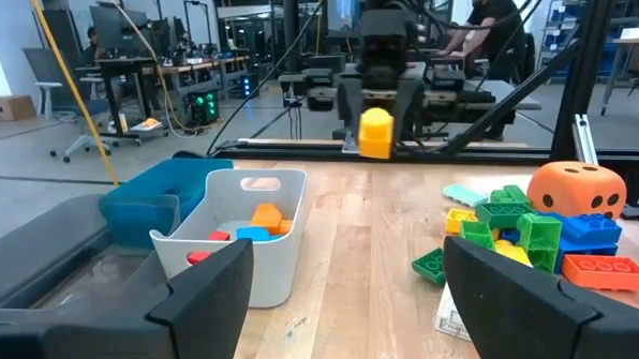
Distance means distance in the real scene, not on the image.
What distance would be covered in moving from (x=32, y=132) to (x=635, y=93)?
7.95 metres

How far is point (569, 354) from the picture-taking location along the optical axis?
2.37 inches

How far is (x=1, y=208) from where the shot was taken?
258.8 cm

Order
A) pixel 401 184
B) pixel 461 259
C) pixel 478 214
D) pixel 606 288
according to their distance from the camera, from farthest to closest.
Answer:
pixel 401 184, pixel 478 214, pixel 606 288, pixel 461 259

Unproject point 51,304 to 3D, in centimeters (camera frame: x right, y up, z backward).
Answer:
(-28.3, -13.2, -35.5)

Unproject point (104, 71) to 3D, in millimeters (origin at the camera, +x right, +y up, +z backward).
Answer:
(-2142, 1079, -3418)

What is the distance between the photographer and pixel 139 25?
3709 millimetres

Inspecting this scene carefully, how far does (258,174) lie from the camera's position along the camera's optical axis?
480 millimetres

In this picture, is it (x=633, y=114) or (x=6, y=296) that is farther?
(x=633, y=114)

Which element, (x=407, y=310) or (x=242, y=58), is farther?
(x=242, y=58)

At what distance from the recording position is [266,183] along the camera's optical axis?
1.629ft

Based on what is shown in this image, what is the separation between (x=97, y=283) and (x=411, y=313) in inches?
13.79

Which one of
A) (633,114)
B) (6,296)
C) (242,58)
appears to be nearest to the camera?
(6,296)

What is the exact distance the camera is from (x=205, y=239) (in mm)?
446

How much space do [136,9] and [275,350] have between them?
184.82 inches

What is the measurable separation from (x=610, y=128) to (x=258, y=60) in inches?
162.09

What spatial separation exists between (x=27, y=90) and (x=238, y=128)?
3202 millimetres

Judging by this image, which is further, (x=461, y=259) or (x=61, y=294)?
(x=61, y=294)

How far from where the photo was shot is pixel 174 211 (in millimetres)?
409

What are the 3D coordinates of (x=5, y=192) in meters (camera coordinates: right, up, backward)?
(-2.670, -0.109, -2.876)

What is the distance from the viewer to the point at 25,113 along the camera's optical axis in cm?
482.1

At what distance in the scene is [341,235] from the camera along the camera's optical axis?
476 millimetres
